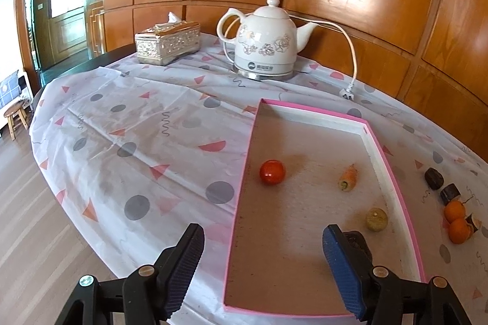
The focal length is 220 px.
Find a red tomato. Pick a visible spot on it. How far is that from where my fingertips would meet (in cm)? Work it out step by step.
Where the fingertips would meet: pixel (262, 225), depth ≈ 13.1 cm
Red tomato: pixel (273, 172), depth ≈ 23.8 cm
Forward = object depth - fingertip depth = 23.8 - 13.1 = 10.7 cm
Right of the fingertips ≈ 1.2 cm
Down from the fingertips ≈ -3.1 cm
Straight-line distance = √(forward² + right² + down²) = √(10.7² + 1.2² + (-3.1)²) = 11.2 cm
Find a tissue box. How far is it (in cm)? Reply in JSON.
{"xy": [160, 44], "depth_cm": 45.4}
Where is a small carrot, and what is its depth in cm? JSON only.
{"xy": [346, 183], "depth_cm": 24.4}
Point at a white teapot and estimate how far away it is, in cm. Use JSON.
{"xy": [269, 41], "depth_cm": 41.2}
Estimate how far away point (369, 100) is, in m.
0.49
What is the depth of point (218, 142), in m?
0.30
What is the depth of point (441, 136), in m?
0.42
